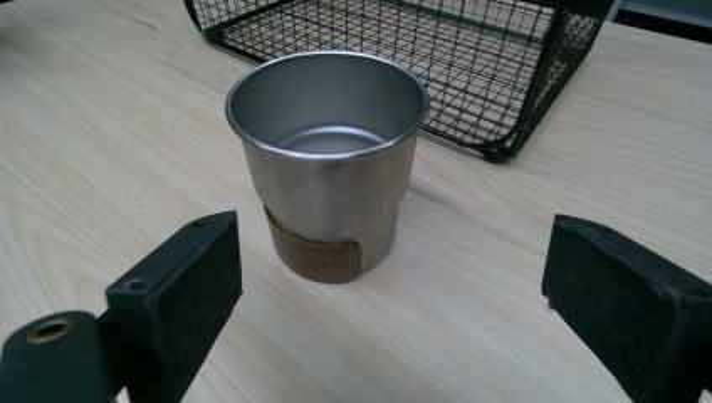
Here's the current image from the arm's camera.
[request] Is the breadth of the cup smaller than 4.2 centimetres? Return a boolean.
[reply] False
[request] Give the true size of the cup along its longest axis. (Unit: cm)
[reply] 10.5
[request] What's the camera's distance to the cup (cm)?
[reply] 11.8
